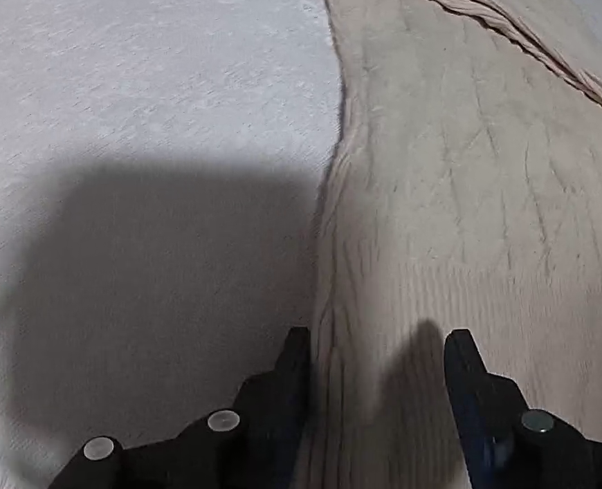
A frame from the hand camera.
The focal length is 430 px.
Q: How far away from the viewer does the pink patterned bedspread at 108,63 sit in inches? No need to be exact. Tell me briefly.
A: Approximately 6 inches.
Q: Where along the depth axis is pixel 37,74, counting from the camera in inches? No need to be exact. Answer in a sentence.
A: I'd estimate 5 inches.
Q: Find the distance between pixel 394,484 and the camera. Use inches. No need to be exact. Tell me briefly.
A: 4 inches.
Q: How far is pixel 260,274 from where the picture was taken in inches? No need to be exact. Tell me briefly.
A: Roughly 5 inches from the viewpoint.
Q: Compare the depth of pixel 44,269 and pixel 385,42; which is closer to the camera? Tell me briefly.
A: Pixel 44,269, it seems.
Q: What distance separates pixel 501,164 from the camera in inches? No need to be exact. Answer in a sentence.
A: Its depth is about 7 inches.
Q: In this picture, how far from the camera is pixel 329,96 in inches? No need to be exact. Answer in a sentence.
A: That's 7 inches.
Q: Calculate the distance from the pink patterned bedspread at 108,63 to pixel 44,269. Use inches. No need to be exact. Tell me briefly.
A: Just about 3 inches.
